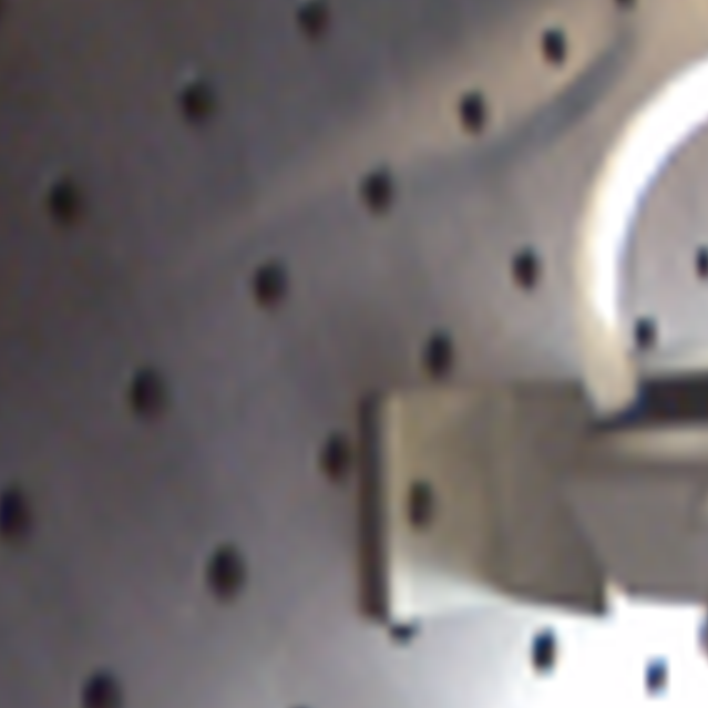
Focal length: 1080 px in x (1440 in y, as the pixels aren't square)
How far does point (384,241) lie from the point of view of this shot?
0.183 meters.
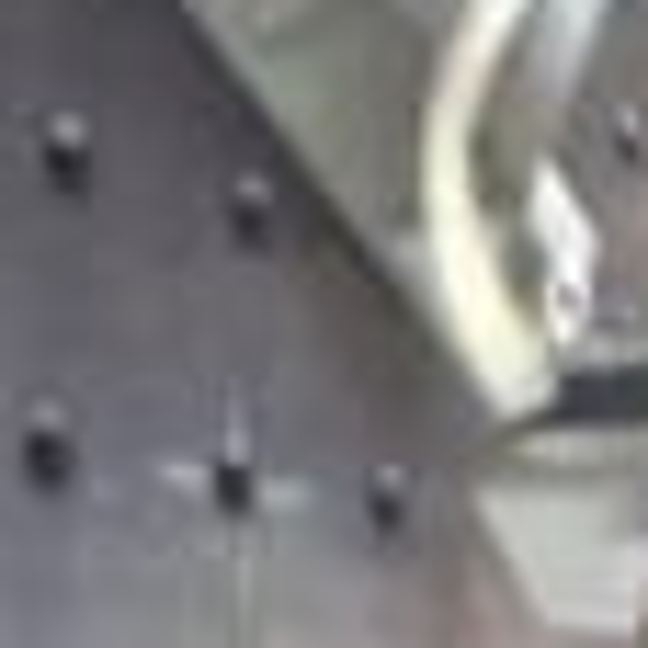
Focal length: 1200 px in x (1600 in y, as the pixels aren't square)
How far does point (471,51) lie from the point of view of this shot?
0.132 meters.
